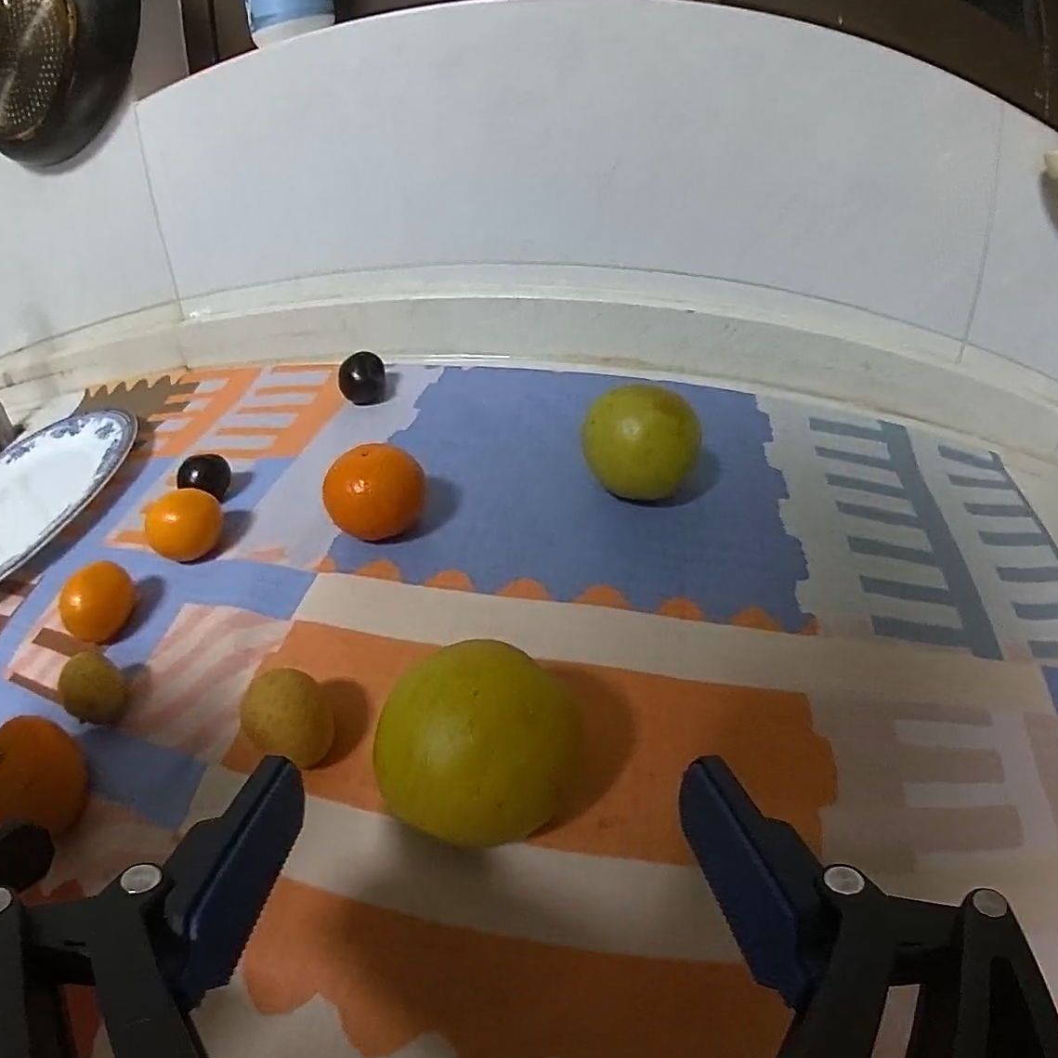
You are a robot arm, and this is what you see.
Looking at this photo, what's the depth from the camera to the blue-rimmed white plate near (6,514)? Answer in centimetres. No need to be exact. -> 28
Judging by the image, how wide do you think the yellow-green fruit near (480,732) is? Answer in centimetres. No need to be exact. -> 4
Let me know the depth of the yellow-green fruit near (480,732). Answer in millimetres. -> 116
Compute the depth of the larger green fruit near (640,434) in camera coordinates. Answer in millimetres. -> 203
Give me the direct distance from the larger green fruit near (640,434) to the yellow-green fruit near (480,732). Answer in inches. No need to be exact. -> 5
